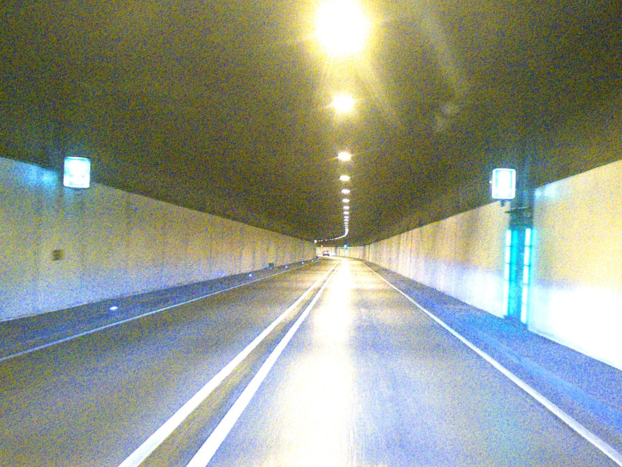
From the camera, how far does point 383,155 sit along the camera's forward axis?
28.2 m

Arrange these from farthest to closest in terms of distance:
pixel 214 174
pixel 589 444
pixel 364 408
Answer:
pixel 214 174 → pixel 364 408 → pixel 589 444

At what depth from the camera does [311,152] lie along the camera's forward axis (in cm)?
2821

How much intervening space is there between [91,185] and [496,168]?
9.57m

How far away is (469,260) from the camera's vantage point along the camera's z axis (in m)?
23.0

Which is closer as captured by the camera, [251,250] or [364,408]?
[364,408]

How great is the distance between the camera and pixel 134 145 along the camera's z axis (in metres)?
22.0

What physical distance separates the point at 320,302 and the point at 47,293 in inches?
408

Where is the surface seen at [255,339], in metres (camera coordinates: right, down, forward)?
(-0.97, 1.75, 13.83)

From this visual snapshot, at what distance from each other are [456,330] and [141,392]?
31.1 feet

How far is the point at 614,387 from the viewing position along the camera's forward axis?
8.78 metres

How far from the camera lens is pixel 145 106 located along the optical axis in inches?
904

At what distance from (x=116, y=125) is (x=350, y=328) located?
27.1 ft

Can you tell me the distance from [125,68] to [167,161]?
9689 mm

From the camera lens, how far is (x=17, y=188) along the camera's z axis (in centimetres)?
1464

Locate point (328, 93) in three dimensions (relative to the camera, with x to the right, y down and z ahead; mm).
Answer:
(392, -2957, 17659)

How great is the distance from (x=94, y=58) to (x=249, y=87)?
3431mm

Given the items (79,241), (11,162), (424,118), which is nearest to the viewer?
(11,162)

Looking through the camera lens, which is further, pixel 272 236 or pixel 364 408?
pixel 272 236

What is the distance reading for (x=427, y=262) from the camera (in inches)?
1373

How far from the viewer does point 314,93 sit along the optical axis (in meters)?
17.7

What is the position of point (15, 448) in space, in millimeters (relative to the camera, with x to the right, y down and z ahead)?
(-2226, 1547, 6149)

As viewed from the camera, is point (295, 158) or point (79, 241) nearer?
point (79, 241)
